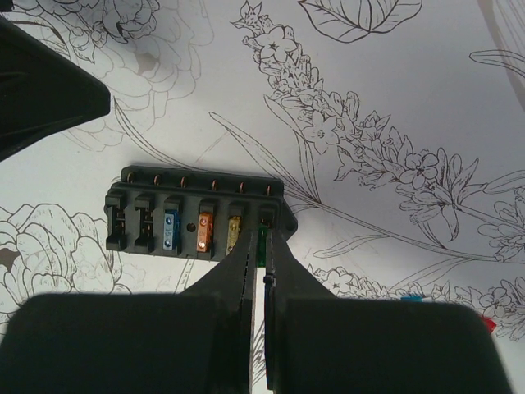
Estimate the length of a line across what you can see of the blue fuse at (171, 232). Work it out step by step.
Physical size ≈ 2.0 cm
Edges: (171, 210), (171, 249)
Size in the image = 249 - 210 = 39 px
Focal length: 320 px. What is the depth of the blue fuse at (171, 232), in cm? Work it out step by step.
Distance from the camera = focal length × physical size / size in the image = 320 × 2.0 / 39 = 16.4 cm
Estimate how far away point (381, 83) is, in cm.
17.8
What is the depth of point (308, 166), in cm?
18.9
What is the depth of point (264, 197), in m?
0.170
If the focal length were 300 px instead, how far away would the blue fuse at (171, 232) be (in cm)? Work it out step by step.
Distance from the camera = focal length × physical size / size in the image = 300 × 2.0 / 39 = 15.4 cm
